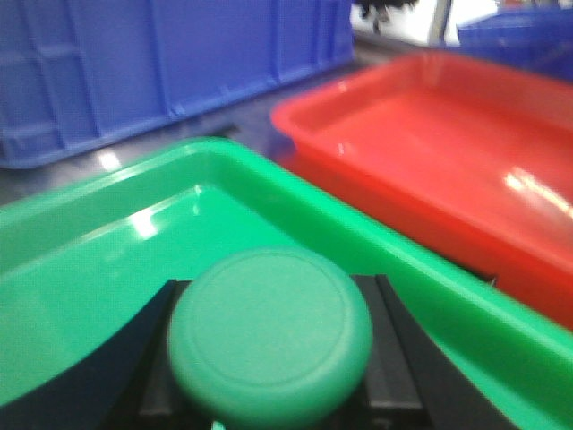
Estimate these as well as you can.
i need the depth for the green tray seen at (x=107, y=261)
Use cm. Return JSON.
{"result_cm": 27}
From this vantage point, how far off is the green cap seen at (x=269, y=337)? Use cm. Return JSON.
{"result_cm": 7}
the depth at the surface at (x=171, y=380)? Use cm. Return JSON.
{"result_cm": 8}
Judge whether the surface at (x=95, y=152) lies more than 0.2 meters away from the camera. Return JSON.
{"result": true}
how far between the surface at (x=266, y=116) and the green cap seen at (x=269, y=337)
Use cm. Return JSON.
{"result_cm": 36}
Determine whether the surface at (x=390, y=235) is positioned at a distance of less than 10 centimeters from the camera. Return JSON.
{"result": false}
